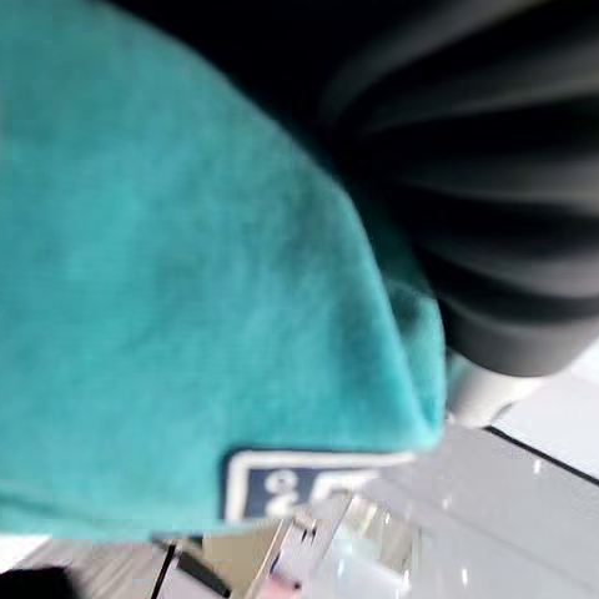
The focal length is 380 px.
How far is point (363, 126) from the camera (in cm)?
6.2
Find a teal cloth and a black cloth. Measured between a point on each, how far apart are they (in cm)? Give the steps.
Teal cloth: pixel (140, 292), depth ≈ 5.1 cm
Black cloth: pixel (518, 130), depth ≈ 5.3 cm
Gap across the image ≈ 5.7 cm
Depth gap = 5.3 - 5.1 = 0.2 cm
Straight-line distance = √(gap across the image² + depth gap²) = √(5.7² + 0.2²) = 5.7 cm
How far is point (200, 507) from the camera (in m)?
0.06
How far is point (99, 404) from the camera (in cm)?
5.1
